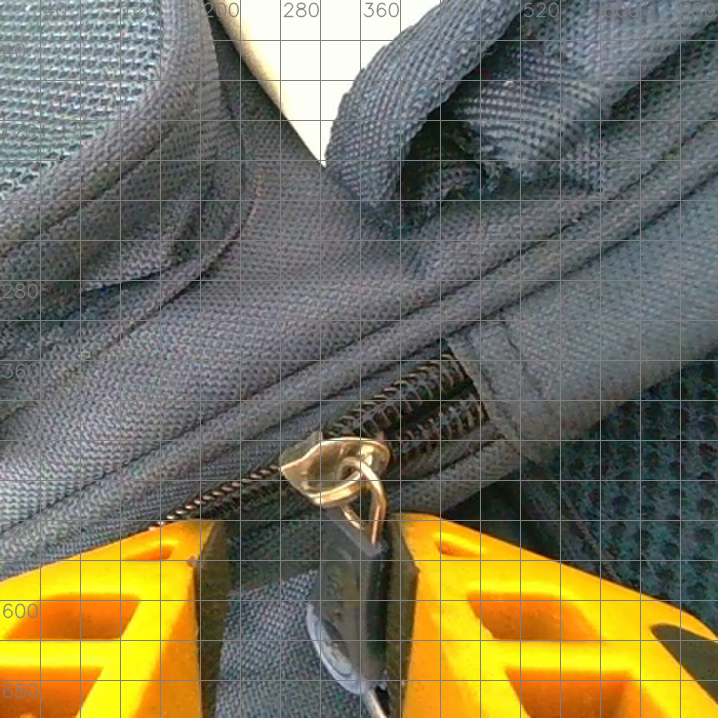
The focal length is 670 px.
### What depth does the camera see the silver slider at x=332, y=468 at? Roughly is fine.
Around 9 centimetres.

